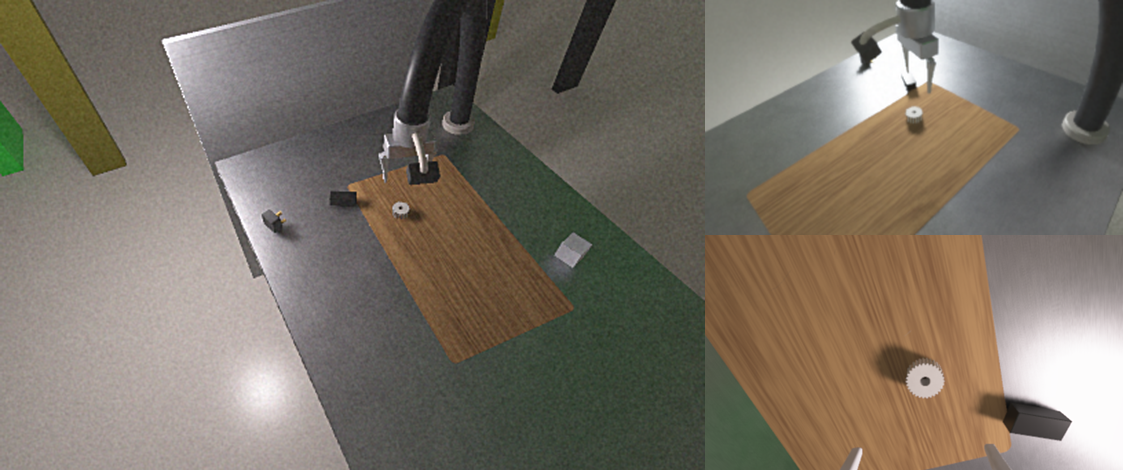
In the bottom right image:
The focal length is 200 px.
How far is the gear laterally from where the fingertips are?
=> 5 mm right.
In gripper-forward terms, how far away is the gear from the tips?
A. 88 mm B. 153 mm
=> A.
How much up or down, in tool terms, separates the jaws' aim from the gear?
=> 6 mm up.
